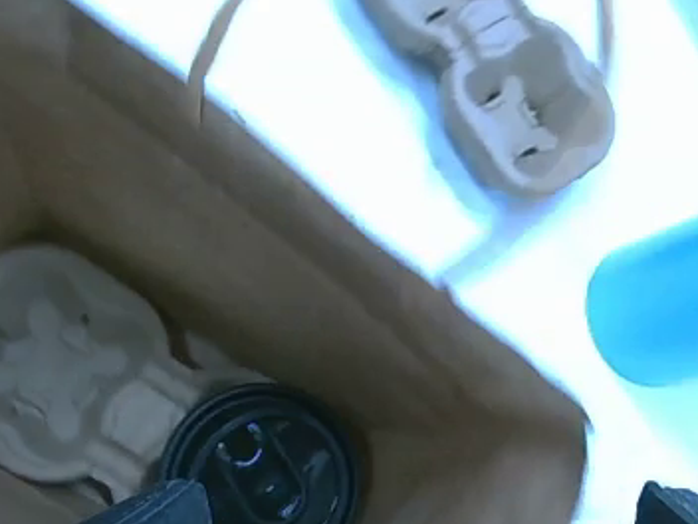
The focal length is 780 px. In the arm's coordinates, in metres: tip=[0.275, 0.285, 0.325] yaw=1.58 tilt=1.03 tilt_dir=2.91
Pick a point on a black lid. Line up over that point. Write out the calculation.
Black lid: at (272, 455)
Spot straight below the gripper: (248, 452)
Gap right in the image ≈ 0.010 m
Gap up in the image ≈ -0.001 m
Image right, in the arm's axes = (cos(yaw), sin(yaw)) = (cos(1.58), sin(1.58)) = (-0.009, 1.000)
Image up, in the arm's axes = (-sin(yaw), cos(yaw)) = (-1.000, -0.009)
Move = gap right * image right + gap up * image up = 0.010 * (-0.009, 1.000) + (-0.001) * (-1.000, -0.009) = (0.001, 0.010) m
Goal = tip + move = (0.275, 0.285) + (0.001, 0.010) = (0.276, 0.295) m
Length of the move = sqrt(0.001^2 + 0.010^2) = 0.010 m
Lined up before the move (within 0.02 m)? 0.010 < 0.02, so yes
